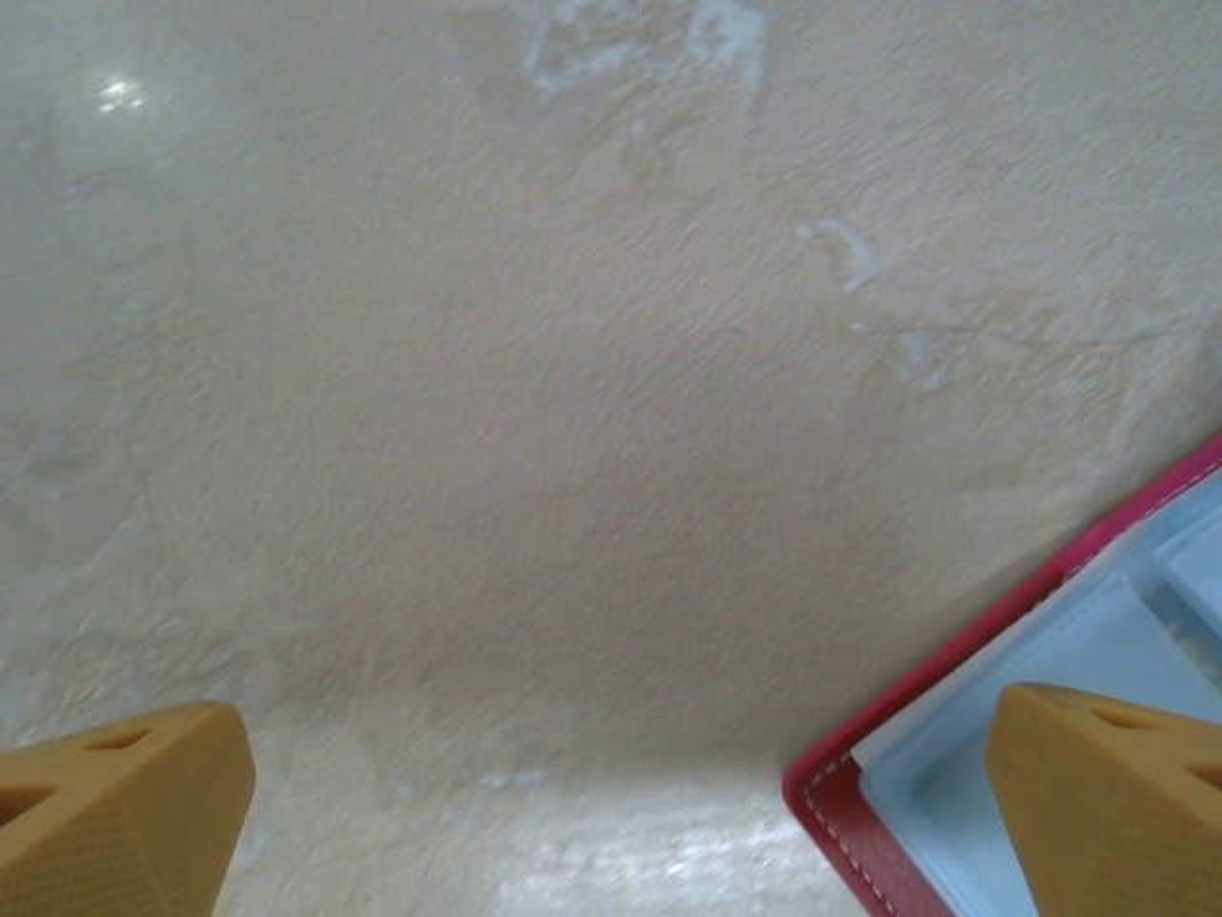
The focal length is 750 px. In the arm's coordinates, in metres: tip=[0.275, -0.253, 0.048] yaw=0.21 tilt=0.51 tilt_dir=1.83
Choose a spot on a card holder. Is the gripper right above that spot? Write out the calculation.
Card holder: pixel (1041, 660)
Spot straight below the gripper: (614, 666)
Offset right in the image ~ 0.069 m
Offset up in the image ~ 0.003 m
Image right, in the arm's axes = (cos(yaw), sin(yaw)) = (cos(0.21), sin(0.21)) = (0.978, 0.208)
Image up, in the arm's axes = (-sin(yaw), cos(yaw)) = (-0.208, 0.978)
Move = offset right * image right + offset up * image up = 0.069 * (0.978, 0.208) + 0.003 * (-0.208, 0.978) = (0.067, 0.017) m
New position = tip + move = (0.275, -0.253) + (0.067, 0.017) = (0.342, -0.236) m
Length of the move = sqrt(0.067**2 + 0.017**2) = 0.069 m
Lined up (within 0.02 m)? 0.069 >= 0.02, so no
